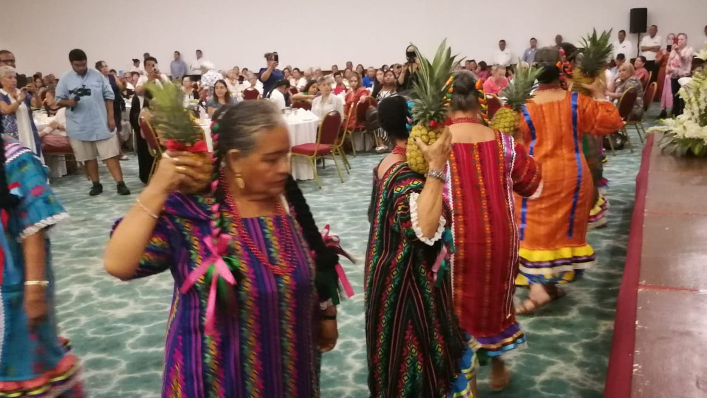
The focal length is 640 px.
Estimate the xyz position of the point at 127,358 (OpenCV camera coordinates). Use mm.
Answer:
(-1151, 812, 3258)

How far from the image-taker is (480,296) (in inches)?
99.3

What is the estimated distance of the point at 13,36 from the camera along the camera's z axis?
19344mm

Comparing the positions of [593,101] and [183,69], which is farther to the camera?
[183,69]

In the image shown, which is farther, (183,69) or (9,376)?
(183,69)

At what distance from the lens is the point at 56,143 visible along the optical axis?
25.8 feet

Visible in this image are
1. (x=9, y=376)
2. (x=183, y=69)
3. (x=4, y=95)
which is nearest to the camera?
(x=9, y=376)

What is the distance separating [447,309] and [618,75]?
810cm

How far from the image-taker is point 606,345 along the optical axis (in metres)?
3.22

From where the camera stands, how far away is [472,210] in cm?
246

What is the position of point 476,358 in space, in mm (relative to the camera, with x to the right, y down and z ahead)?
(462, 600, 2406)

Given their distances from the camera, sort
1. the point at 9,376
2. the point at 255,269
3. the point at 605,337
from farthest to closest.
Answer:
1. the point at 605,337
2. the point at 9,376
3. the point at 255,269

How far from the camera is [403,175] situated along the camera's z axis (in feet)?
6.66

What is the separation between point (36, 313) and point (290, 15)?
1763 cm

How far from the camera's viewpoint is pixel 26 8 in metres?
19.0

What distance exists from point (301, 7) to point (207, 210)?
1781 centimetres

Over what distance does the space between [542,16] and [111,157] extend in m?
12.8

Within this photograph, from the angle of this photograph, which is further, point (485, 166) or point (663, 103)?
point (663, 103)

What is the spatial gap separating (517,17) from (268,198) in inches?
649

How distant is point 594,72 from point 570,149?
0.73 meters

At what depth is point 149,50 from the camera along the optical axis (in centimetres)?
1905

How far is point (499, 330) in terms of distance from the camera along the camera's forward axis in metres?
2.58

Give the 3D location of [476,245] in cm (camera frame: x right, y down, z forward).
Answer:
(48, 18, 247)
